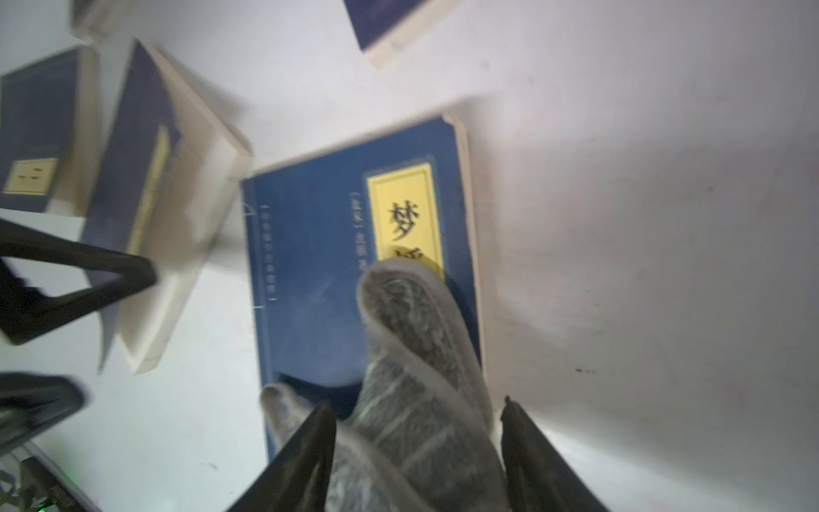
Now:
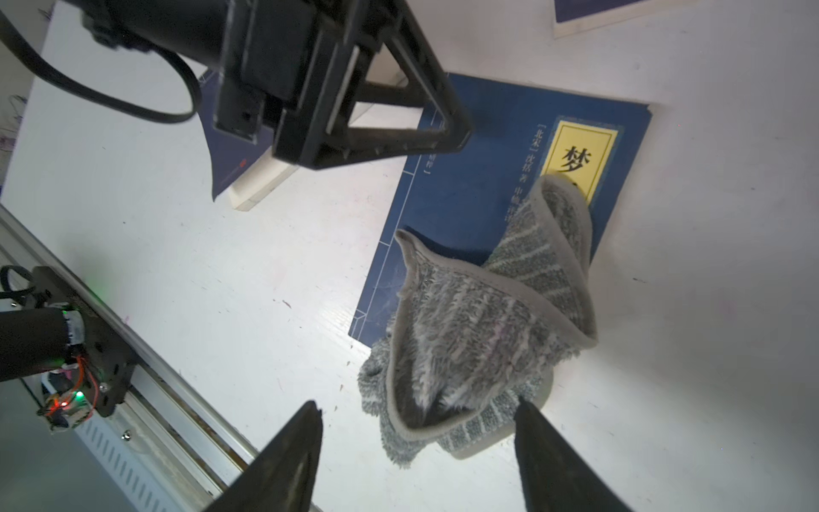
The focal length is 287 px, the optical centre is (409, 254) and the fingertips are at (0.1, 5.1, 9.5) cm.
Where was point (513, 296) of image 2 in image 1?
[369, 477]
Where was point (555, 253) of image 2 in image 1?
[418, 376]
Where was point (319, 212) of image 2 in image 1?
[212, 354]
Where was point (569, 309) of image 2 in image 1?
[461, 463]
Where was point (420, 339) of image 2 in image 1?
out of view
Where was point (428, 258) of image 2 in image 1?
[299, 417]
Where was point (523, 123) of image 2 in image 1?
[335, 199]
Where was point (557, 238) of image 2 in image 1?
[409, 358]
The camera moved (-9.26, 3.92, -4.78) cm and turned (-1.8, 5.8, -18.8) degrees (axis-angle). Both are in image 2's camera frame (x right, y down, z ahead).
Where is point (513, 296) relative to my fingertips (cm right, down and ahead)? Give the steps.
Same point in image 1: (369, 477)
Lens distortion: small
Without the rotation = (369, 477) rotated by (1.8, -5.8, 18.8) degrees = (271, 440)
Parallax in x = 271 - 513 = -242 px
Pixels from centre = 271 - 409 = -138 px
Depth = (focal length · move right - pixels from centre · move ahead) / parallax = (287 · (-9.26) - (-138) · (-4.78)) / (-242) = (-2657.62 - 659.64) / (-242) = -3317.26 / (-242) = 13.7 cm
Right of the camera = (x - centre x) · depth / focal length = (513 - 409) · 13.7 / 287 = 5.0 cm
Down from the camera = (y - centre y) · depth / focal length = (296 - 254) · 13.7 / 287 = 2.0 cm
From the fingertips = (right, down, depth) - fingertips = (5.0, 2.0, 13.7) - (0.1, 5.1, 9.5) = (4.9, -3.1, 4.2) cm
Between the fingers? no
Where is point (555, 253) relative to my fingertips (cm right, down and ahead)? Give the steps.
Same point in image 1: (418, 376)
Lens distortion: small
Without the rotation = (418, 376) rotated by (1.8, -5.8, 18.8) degrees = (351, 358)
Parallax in x = 351 - 555 = -204 px
Pixels from centre = 351 - 409 = -58 px
Depth = (focal length · move right - pixels from centre · move ahead) / parallax = (287 · (-9.26) - (-58) · (-4.78)) / (-204) = (-2657.62 - 277.24) / (-204) = -2934.86 / (-204) = 14.4 cm
Right of the camera = (x - centre x) · depth / focal length = (555 - 409) · 14.4 / 287 = 7.3 cm
Down from the camera = (y - centre y) · depth / focal length = (253 - 254) · 14.4 / 287 = -0.1 cm
From the fingertips = (right, down, depth) - fingertips = (7.3, -0.1, 14.4) - (0.1, 5.1, 9.5) = (7.2, -5.2, 4.9) cm
Between the fingers? no
